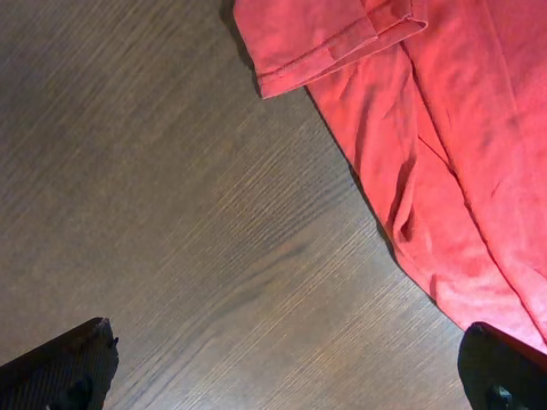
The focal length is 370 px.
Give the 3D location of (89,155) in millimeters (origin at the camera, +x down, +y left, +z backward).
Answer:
(-35, 131, -268)

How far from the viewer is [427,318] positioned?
298 millimetres

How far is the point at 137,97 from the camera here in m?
0.260

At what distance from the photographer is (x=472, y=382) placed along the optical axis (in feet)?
0.287

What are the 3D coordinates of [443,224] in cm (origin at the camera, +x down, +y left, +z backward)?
(1.5, -12.9, -27.5)

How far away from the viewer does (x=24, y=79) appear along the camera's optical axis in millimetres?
257

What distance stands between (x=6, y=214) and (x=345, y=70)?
266mm

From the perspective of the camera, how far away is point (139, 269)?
286 mm

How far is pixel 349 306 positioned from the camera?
29.4 centimetres

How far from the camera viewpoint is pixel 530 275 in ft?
0.938

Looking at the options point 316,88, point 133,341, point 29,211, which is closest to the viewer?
point 316,88

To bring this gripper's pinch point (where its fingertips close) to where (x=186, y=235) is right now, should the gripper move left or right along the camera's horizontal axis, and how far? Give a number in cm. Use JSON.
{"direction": "left", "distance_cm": 6.9}

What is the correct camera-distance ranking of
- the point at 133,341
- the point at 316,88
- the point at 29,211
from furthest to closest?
1. the point at 133,341
2. the point at 29,211
3. the point at 316,88

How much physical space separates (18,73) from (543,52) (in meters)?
0.362

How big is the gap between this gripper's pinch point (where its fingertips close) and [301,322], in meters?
0.211

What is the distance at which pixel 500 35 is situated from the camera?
246 mm

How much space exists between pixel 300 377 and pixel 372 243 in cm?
12.8

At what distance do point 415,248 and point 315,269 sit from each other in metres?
0.078

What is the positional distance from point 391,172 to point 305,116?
74 millimetres

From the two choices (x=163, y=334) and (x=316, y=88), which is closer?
(x=316, y=88)

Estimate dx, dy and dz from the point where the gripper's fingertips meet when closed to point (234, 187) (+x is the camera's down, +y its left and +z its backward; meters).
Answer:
(-0.047, 0.032, -0.179)

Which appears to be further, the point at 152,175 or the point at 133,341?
the point at 133,341

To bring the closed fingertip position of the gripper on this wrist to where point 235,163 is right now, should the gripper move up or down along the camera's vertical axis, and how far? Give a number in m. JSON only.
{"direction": "up", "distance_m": 0.065}

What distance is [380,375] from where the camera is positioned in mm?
308

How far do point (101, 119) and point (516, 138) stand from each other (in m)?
0.297

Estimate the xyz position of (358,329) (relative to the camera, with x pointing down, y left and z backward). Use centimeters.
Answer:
(10.2, -6.9, -29.9)

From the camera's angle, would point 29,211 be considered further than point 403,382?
No
